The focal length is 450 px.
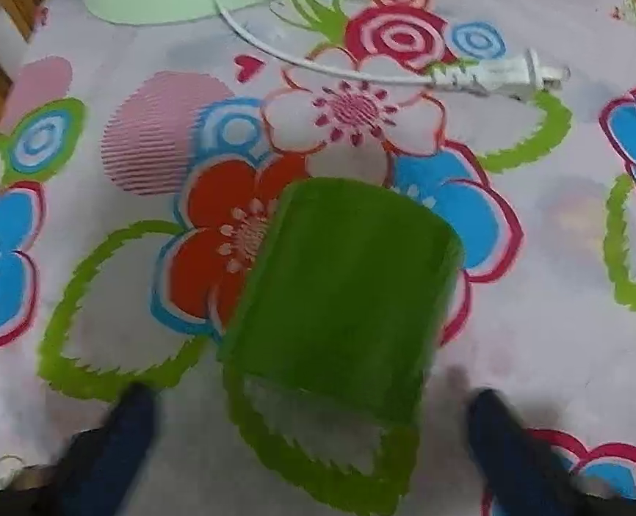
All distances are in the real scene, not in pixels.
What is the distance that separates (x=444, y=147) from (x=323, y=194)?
7.7 centimetres

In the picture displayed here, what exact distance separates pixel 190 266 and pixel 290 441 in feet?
0.215

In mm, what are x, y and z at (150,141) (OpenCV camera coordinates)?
(-67, -47, 169)

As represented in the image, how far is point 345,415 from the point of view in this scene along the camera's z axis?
0.125 m

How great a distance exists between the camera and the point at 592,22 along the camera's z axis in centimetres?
19.2

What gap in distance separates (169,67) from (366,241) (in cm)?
14.5

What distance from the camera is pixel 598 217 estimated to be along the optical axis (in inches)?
5.68

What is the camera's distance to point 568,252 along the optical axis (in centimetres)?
14.0

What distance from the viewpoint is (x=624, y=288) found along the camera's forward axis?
133 millimetres

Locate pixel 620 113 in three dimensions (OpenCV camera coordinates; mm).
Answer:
(138, -66, 164)

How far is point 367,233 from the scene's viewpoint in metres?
0.097

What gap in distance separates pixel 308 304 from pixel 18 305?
4.83 inches

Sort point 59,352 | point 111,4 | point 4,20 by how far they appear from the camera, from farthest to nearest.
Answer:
point 4,20
point 111,4
point 59,352

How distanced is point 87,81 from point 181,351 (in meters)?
0.146

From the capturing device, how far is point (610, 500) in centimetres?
6.1

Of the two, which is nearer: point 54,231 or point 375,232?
point 375,232

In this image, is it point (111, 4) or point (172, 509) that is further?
point (111, 4)

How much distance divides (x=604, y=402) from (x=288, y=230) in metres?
0.113

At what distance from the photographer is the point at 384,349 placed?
92 mm

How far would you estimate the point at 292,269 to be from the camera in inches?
3.84

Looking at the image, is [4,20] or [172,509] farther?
[4,20]

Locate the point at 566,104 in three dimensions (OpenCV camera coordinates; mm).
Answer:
(108, -67, 167)

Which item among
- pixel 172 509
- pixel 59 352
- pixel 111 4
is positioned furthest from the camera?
pixel 111 4
